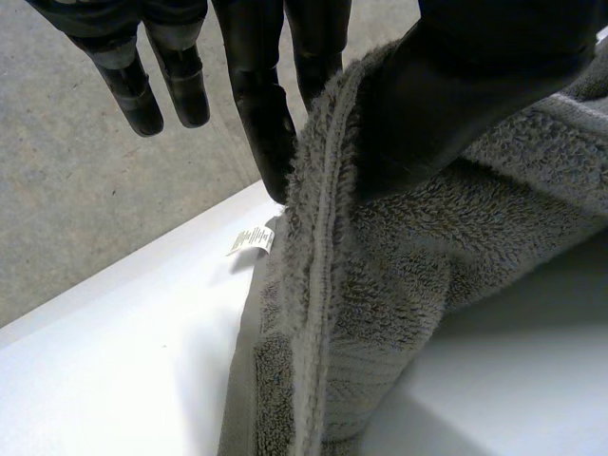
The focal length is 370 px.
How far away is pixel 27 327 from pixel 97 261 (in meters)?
0.132

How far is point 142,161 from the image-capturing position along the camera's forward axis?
0.611 metres

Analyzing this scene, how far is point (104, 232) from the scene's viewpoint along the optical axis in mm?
600

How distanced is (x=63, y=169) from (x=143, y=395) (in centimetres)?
41.3

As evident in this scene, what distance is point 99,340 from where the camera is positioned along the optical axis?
40.4 cm

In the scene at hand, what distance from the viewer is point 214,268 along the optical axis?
18.25 inches

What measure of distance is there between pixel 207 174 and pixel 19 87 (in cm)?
28.9

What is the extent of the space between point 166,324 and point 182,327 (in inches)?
0.96

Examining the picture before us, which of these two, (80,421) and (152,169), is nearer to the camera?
(80,421)

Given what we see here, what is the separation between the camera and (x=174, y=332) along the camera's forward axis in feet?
1.226

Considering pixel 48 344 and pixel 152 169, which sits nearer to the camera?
pixel 48 344

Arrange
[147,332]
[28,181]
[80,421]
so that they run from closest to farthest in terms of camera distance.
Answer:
[80,421], [147,332], [28,181]

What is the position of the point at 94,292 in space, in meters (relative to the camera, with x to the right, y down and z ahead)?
(-0.303, 0.088, 0.534)

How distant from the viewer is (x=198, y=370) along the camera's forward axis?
31.7 cm

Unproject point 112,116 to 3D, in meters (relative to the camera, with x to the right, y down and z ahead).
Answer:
(-0.302, -0.180, 0.581)

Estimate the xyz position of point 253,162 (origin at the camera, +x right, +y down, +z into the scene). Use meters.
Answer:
(-0.098, -0.129, 0.704)

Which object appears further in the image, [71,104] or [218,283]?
[71,104]

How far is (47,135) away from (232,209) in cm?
29.0

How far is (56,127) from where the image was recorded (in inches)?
21.60

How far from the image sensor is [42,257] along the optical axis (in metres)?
0.565

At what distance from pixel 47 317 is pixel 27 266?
0.099m

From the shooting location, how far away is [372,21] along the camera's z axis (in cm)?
78.2

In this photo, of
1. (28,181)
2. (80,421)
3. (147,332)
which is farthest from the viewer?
(28,181)
